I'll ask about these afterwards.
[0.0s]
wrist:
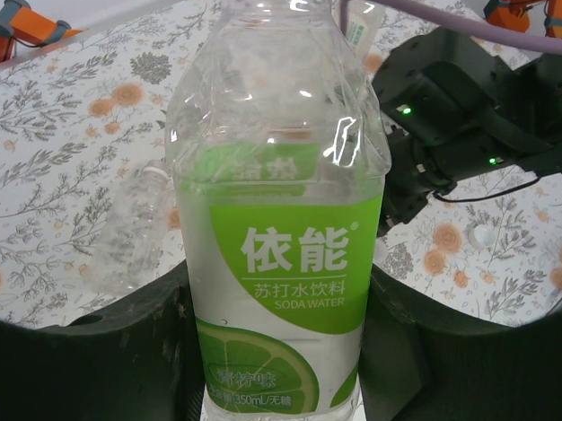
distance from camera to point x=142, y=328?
68 millimeters
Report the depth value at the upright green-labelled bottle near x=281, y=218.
82 millimeters
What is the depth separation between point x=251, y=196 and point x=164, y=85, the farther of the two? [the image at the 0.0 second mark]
430 millimeters
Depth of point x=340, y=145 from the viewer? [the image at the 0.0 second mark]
81 millimeters
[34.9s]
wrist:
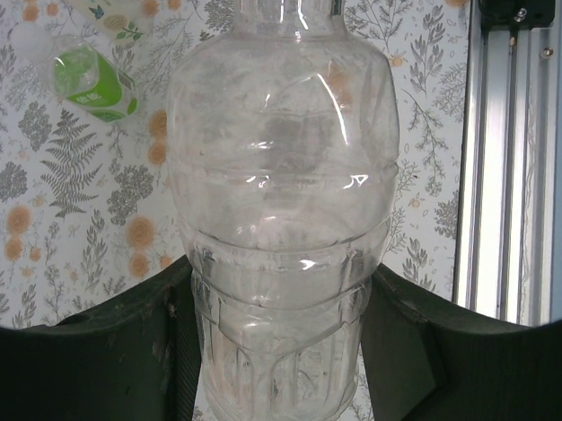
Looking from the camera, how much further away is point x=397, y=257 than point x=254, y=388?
281 millimeters
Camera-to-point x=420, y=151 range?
400 millimeters
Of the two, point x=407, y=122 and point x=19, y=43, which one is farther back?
point x=407, y=122
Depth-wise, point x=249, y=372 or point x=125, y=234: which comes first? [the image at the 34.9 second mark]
point x=249, y=372
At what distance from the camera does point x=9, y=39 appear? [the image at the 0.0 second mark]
501 millimeters
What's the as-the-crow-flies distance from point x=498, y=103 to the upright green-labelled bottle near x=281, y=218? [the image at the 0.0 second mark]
217 millimeters
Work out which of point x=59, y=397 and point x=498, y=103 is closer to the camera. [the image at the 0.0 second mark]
point x=59, y=397
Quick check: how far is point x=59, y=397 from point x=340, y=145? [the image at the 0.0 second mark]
68 millimeters
